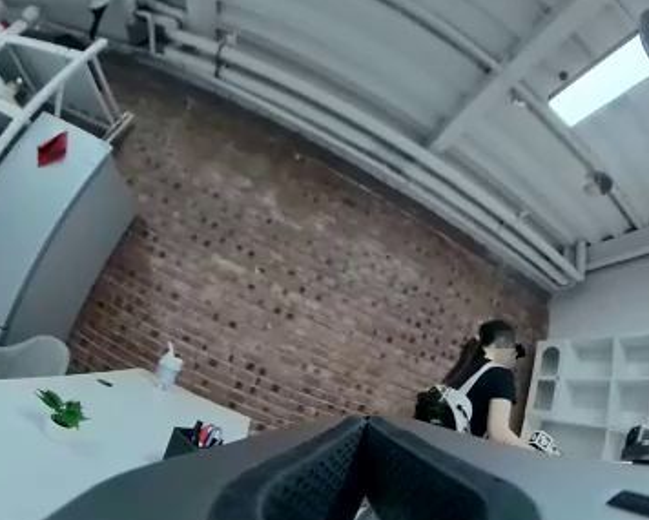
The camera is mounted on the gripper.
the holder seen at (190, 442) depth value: 47 cm.
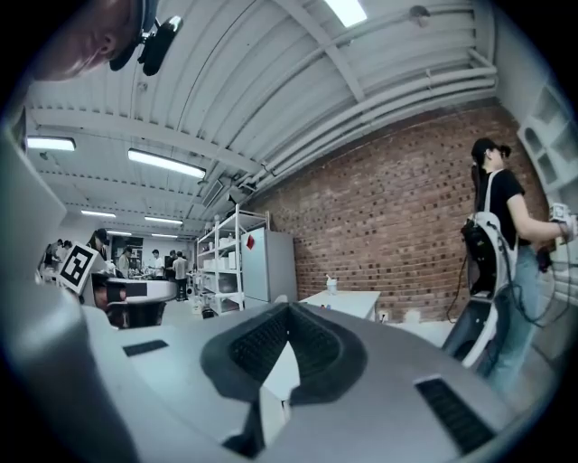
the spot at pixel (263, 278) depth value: 149 cm.
